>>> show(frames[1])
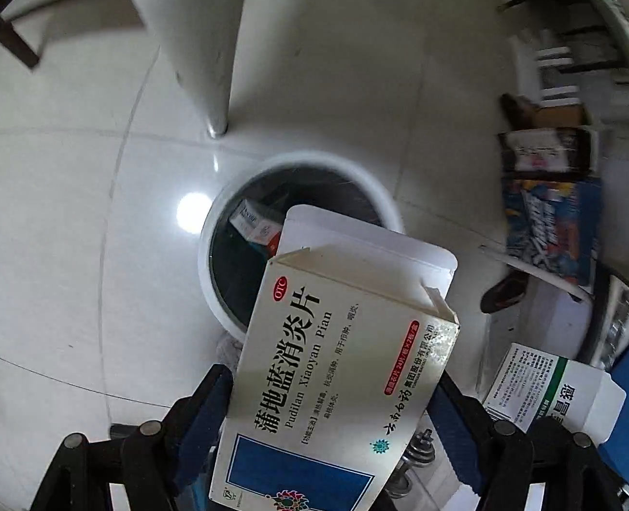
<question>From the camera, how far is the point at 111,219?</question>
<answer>About 50.0 cm from the camera.</answer>
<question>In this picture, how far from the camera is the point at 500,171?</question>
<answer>The depth is 73.1 cm.</answer>
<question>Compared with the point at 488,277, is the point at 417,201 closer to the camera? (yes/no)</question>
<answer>Yes</answer>
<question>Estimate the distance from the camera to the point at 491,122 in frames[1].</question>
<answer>The depth is 69.6 cm.</answer>
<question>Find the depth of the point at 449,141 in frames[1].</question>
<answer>Close to 66.8 cm.</answer>
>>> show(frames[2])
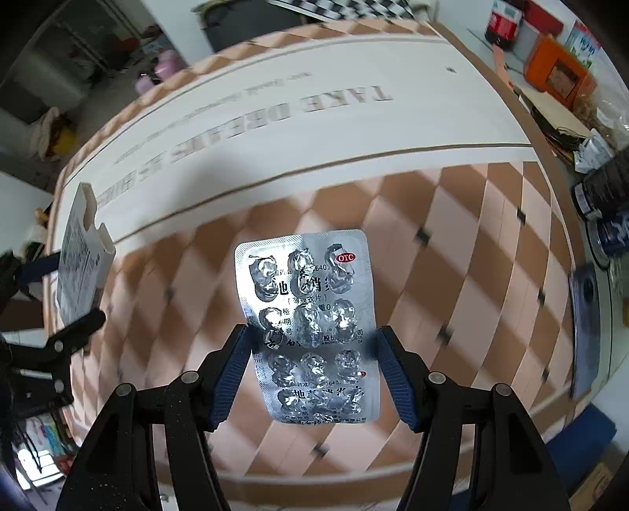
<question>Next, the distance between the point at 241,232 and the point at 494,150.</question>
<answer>Close to 32.3 cm.</answer>
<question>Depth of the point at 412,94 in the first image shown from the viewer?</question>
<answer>Roughly 61.9 cm from the viewpoint.</answer>
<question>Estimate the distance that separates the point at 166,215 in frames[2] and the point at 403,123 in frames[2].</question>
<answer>The distance is about 31.1 cm.</answer>
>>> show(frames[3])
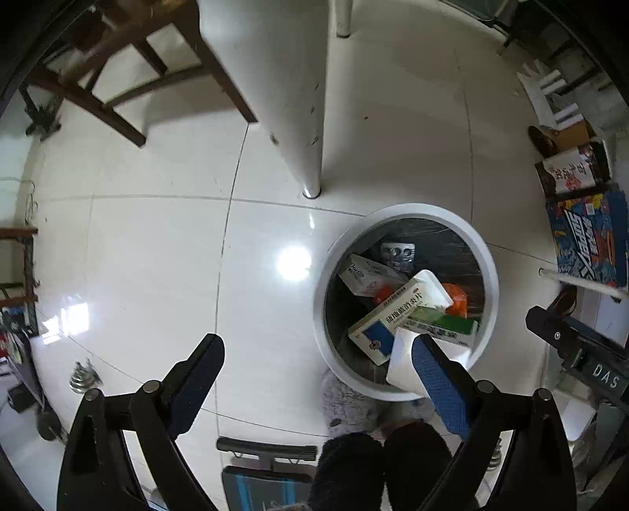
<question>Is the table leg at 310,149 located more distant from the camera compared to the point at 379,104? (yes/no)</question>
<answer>No</answer>
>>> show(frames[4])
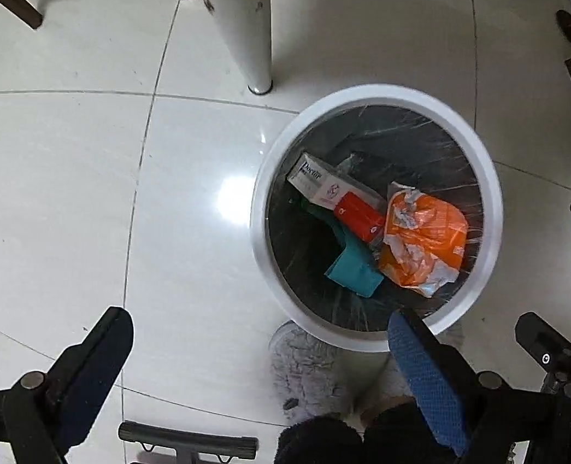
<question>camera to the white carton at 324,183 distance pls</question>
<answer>33.5 cm, roughly.</answer>
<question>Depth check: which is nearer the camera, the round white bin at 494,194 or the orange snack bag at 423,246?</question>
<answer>Closer: the round white bin</answer>
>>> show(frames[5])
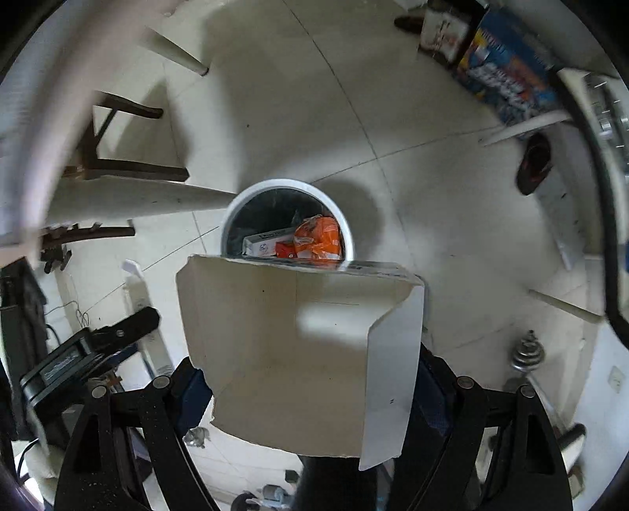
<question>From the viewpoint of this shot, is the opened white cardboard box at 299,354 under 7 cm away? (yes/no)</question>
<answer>No</answer>
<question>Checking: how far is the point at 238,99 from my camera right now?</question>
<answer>The depth is 62.8 cm.</answer>
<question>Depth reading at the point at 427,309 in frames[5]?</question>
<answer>I'd say 63.3 cm.</answer>
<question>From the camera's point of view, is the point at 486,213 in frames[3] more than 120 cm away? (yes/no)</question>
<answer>No</answer>
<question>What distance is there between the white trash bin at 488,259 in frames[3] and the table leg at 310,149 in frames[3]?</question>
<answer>They're about 26.0 cm apart.</answer>
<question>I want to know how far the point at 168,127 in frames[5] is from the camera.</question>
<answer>It's about 70.7 cm away.</answer>
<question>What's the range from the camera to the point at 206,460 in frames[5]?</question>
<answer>Roughly 113.4 cm from the viewpoint.</answer>
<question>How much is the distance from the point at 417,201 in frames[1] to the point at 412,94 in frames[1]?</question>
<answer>27.3 cm</answer>
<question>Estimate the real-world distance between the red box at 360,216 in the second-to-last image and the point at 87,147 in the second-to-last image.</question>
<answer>That's roughly 51.9 cm.</answer>
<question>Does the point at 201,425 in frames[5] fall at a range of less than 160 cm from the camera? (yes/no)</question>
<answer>Yes</answer>
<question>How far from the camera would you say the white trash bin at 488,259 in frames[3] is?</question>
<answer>Roughly 25.6 cm.</answer>
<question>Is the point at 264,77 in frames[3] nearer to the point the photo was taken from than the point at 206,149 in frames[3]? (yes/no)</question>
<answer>Yes</answer>
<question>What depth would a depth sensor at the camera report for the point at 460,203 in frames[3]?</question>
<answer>Around 51.7 cm.</answer>
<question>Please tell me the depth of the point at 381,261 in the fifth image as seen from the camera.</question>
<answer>About 63.7 cm.</answer>
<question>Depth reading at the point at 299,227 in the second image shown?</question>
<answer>I'd say 23.1 cm.</answer>
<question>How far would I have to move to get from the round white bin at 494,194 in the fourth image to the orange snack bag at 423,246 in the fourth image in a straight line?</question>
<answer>Roughly 9.5 cm.</answer>
